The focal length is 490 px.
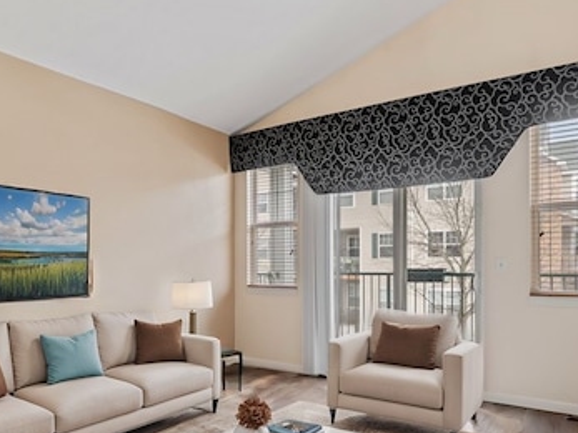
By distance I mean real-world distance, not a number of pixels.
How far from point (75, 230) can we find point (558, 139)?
4.08 metres

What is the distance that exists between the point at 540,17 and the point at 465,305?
250 cm

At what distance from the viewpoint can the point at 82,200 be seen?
4033mm

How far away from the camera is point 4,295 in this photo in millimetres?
3411

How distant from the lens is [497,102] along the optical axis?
4559 mm

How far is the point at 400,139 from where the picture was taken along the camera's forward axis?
4954 mm

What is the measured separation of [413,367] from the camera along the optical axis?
149 inches

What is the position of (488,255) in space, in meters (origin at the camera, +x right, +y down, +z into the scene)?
(1.72, 0.36, 4.55)

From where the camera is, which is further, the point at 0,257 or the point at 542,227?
the point at 542,227

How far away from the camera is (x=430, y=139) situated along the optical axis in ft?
15.8

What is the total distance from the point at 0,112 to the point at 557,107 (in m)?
4.33

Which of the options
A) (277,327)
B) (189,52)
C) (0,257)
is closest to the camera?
(0,257)

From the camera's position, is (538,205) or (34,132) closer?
(34,132)

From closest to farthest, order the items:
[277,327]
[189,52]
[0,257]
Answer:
[0,257] < [189,52] < [277,327]

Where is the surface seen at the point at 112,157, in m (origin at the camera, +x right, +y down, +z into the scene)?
(-1.60, -0.53, 4.37)

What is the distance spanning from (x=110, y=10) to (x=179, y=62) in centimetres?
85

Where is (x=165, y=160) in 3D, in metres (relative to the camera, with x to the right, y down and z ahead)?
(-1.26, -0.55, 4.94)

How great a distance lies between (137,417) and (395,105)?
3643 millimetres

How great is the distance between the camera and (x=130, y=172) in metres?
4.54

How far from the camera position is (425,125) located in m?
4.84

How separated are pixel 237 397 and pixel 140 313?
118 centimetres

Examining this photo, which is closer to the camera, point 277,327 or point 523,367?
point 523,367

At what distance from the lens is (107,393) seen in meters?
3.06
